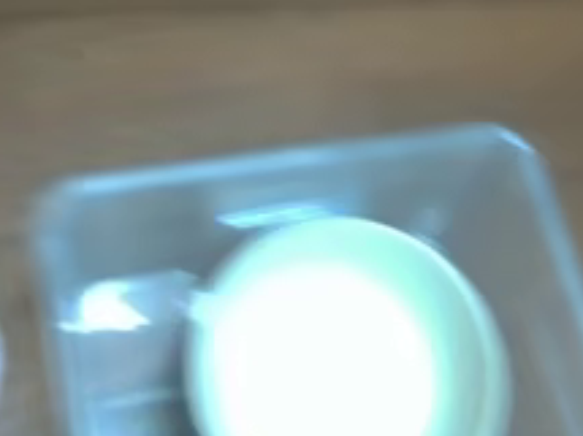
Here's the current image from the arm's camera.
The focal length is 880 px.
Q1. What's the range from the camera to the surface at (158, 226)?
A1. 488 millimetres from the camera.

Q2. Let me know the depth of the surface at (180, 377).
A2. Its depth is about 547 millimetres.

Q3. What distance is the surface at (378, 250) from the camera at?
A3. I'd estimate 506 millimetres.

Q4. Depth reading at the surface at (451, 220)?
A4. Looks like 560 millimetres.

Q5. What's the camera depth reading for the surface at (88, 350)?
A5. Its depth is about 545 millimetres.

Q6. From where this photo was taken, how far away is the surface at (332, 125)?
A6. Looks like 641 millimetres.

